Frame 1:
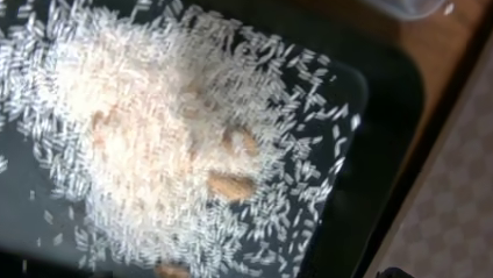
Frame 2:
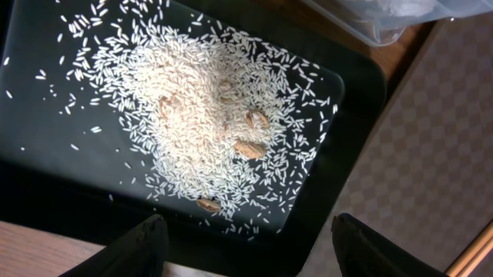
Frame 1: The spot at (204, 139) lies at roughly 20.1 cm from the camera.
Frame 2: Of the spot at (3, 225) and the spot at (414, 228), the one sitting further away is the spot at (414, 228).
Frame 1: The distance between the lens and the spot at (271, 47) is 20.1 cm.
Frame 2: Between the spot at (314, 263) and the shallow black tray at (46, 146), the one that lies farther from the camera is the spot at (314, 263).
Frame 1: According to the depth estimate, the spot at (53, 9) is 18.4 cm from the camera.
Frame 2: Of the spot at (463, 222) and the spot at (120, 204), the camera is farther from the spot at (463, 222).
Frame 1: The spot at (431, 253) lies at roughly 23.3 cm from the camera.
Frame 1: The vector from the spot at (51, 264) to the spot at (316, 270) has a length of 15.0 cm.
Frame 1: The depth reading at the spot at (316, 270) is 21.7 cm.
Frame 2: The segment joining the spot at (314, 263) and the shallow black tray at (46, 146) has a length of 25.3 cm.
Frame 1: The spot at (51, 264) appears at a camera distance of 20.5 cm.
